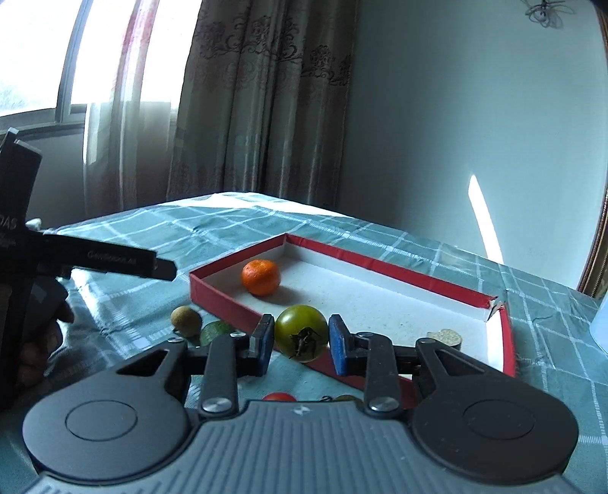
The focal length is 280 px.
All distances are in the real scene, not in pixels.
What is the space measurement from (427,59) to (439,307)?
116.8cm

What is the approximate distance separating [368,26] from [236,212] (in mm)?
1264

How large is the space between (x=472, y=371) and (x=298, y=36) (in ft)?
4.081

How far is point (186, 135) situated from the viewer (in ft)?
2.929

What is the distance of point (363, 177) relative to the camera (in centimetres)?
131.0

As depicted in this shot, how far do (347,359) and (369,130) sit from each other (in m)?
1.338

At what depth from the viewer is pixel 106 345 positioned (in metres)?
0.193

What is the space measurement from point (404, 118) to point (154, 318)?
123.0 centimetres

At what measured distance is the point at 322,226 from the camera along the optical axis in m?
0.573

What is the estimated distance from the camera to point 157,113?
822mm

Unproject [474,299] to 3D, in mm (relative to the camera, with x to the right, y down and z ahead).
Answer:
(217, 59, 306)

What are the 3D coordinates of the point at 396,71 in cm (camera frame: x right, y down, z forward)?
(44.0, -83.4, 106.2)

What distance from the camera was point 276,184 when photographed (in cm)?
115.1

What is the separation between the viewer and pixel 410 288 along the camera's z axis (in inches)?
13.53

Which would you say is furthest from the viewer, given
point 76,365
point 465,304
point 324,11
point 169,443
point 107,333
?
point 324,11

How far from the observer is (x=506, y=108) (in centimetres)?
76.1

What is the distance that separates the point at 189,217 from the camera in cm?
54.8

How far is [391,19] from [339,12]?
0.262 meters

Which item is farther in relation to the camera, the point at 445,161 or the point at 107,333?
the point at 445,161

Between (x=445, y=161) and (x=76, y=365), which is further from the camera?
(x=445, y=161)

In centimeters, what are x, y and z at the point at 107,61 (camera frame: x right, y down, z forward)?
(-64.3, -63.8, 61.7)

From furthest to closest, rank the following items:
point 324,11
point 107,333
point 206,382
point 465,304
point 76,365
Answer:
point 324,11 → point 465,304 → point 107,333 → point 76,365 → point 206,382

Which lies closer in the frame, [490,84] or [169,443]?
[169,443]
